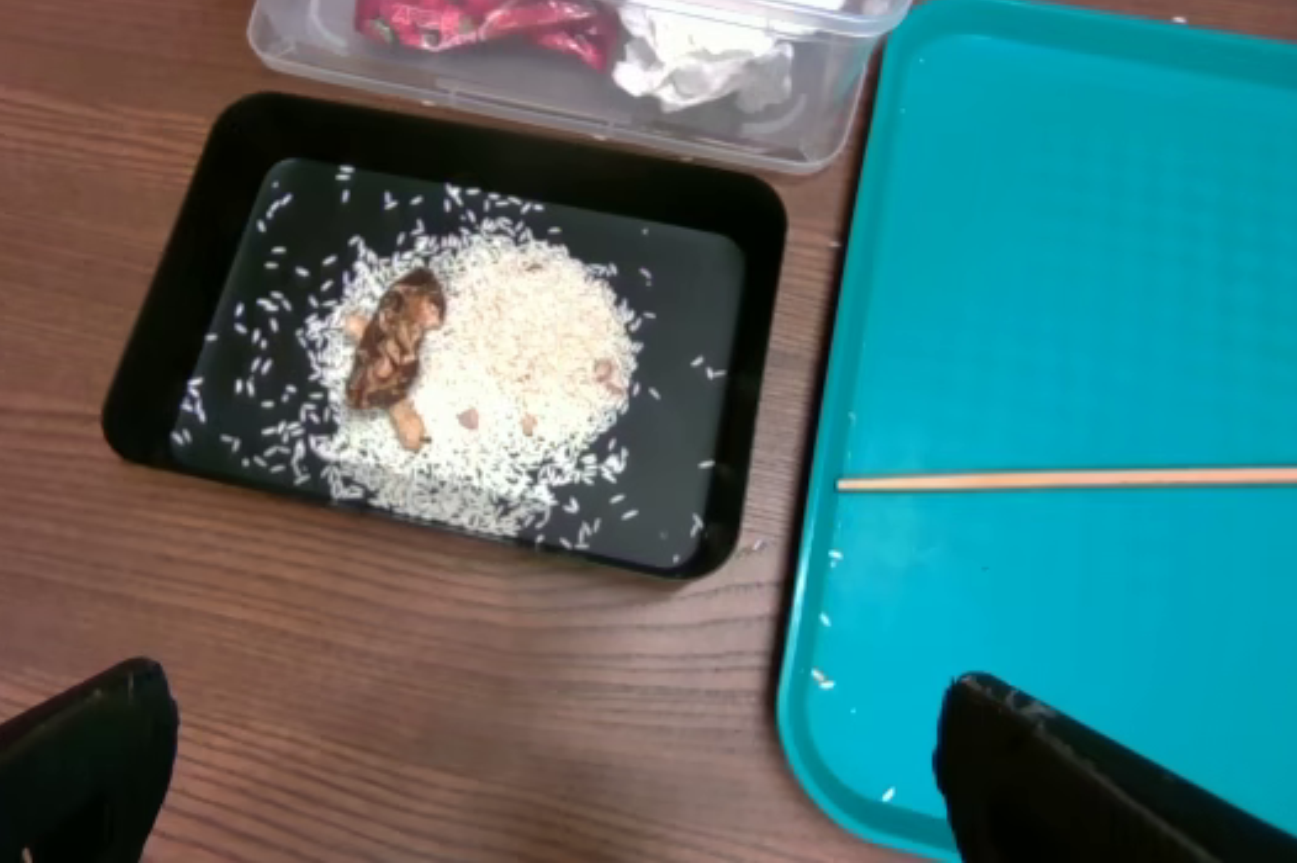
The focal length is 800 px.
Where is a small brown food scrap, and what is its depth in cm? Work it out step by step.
Pixel: (413, 309)
Endpoints: (366, 408), (426, 270)
Span in pixels = sqrt((426 - 366)^2 + (408 - 270)^2) = 150 px
Physical span ≈ 7.0 cm
Distance = focal length * physical span / span in pixels = 800 * 7.0 / 150 = 37.3 cm
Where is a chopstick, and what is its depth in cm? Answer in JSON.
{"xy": [1288, 472], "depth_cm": 35.1}
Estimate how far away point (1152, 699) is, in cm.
32.7
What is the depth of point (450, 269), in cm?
38.7
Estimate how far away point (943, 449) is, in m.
0.36
